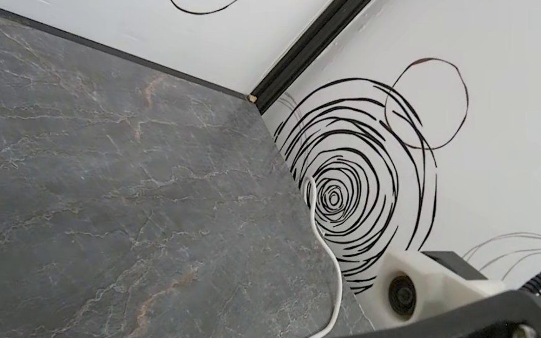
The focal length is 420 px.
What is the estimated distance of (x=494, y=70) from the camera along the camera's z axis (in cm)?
55.8

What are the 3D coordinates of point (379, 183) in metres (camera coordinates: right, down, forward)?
(0.166, 0.025, 0.637)

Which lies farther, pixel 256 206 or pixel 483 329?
pixel 256 206

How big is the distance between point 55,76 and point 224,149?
0.21m

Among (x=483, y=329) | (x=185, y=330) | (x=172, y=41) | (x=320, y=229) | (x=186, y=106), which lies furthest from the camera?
(x=320, y=229)

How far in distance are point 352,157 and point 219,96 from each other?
0.730ft

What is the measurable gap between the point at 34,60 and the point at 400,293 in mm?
388

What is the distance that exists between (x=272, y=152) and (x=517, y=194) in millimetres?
341

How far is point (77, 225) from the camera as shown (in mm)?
335

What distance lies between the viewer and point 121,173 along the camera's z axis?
40.3 centimetres

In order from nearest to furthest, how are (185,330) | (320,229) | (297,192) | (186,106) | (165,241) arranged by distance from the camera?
(185,330)
(165,241)
(186,106)
(297,192)
(320,229)

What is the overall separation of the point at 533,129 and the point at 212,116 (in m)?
0.41

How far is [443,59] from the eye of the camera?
600 mm

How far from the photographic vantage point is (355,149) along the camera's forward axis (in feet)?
2.19

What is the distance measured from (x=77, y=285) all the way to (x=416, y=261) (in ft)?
0.79

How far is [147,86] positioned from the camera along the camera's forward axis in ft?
1.71

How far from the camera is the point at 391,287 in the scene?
0.20 m

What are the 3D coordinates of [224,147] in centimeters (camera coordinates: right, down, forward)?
(-6.0, -2.2, 56.2)

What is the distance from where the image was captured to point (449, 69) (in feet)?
1.95

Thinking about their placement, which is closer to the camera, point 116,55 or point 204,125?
point 116,55

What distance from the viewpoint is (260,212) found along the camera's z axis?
0.53 metres

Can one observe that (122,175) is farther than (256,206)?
No

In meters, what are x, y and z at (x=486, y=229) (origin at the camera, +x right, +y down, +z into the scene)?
(0.287, 0.078, 0.541)
